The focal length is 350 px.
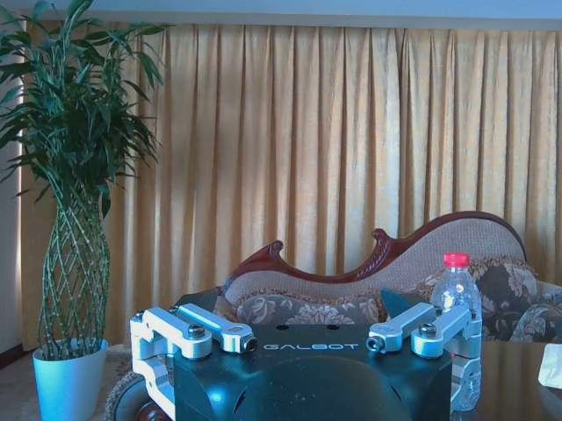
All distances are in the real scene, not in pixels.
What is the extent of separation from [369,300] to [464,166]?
1381 millimetres

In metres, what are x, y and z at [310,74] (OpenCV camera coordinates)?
(0.193, -0.973, 2.390)

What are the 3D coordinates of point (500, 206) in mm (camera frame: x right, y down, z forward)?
(1529, -60, 2413)

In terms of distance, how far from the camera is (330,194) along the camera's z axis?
7.859 feet

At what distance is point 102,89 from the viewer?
1765mm

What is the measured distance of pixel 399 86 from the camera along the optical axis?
7.846 feet

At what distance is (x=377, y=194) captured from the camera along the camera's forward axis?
2.393 m

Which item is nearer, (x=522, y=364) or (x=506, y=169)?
(x=522, y=364)

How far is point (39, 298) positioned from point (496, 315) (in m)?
2.783

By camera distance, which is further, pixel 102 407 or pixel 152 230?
pixel 152 230

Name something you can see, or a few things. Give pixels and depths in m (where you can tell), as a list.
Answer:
- white pot (70, 386): 1.632 m
- bottle (457, 303)

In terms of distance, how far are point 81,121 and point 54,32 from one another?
0.546 m

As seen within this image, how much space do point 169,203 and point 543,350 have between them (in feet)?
7.218

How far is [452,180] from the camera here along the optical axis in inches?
95.58

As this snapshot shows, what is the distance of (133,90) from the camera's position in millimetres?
2362

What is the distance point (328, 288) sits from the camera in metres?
1.790

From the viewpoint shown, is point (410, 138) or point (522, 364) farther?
point (410, 138)

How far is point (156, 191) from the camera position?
240.0cm
